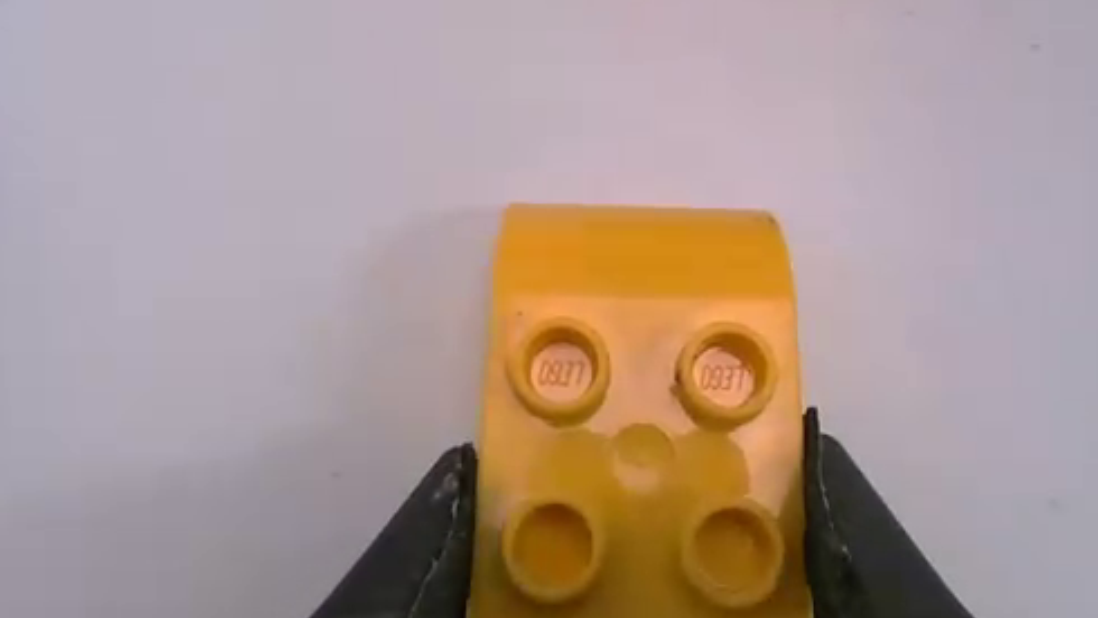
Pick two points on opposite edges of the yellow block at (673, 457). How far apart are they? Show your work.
Actual span ≈ 3.1 cm
Endpoints: (480, 457), (801, 457)
Apparent span = 801 - 480 = 321 px
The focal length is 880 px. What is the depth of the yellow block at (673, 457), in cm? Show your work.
Distance from the camera = focal length * actual span / apparent span = 880 * 3.1 / 321 = 8.5 cm
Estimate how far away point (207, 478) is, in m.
0.103
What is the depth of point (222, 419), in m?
0.105
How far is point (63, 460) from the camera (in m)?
0.103
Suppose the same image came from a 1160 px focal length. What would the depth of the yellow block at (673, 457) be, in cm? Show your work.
Distance from the camera = focal length * actual span / apparent span = 1160 * 3.1 / 321 = 11.2 cm
